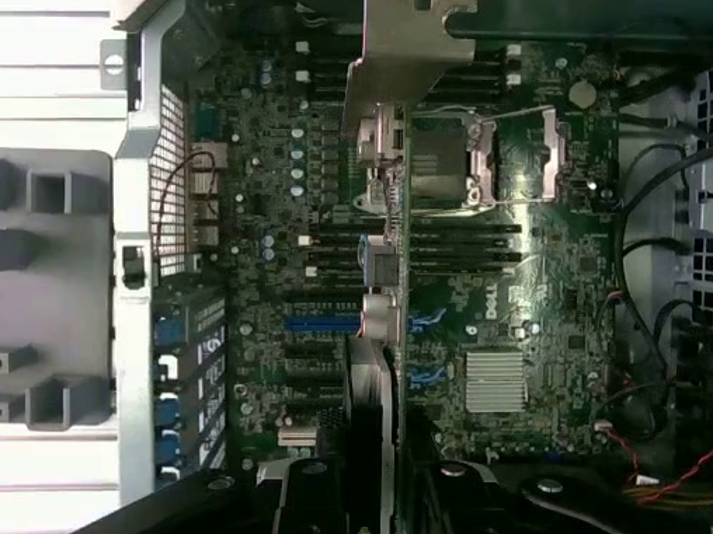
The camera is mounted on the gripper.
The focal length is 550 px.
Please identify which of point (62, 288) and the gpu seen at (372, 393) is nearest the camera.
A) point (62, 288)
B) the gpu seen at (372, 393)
B
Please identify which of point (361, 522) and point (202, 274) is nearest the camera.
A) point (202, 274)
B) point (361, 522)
B
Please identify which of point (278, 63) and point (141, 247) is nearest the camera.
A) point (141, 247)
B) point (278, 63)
A
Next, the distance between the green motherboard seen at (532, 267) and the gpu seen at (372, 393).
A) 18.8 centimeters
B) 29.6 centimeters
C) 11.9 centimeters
B
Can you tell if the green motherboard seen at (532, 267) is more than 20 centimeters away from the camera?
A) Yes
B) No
A
